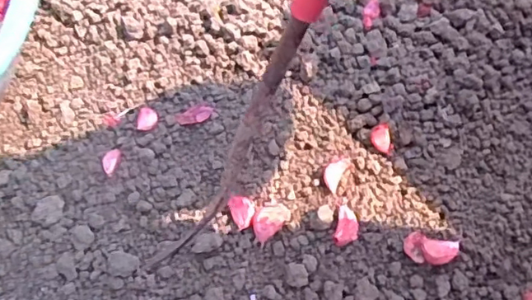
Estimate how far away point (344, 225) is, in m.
0.458
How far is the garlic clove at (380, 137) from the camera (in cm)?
50.1
